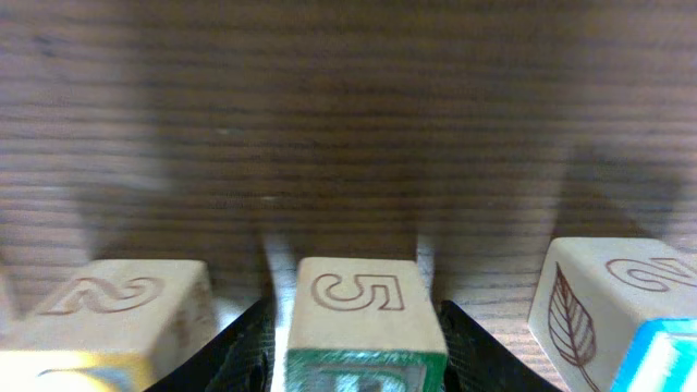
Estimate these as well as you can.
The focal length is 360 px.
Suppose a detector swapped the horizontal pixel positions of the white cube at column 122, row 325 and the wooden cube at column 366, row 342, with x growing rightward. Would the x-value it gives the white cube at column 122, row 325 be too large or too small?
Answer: too large
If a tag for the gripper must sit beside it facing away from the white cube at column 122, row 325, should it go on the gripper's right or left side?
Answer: right
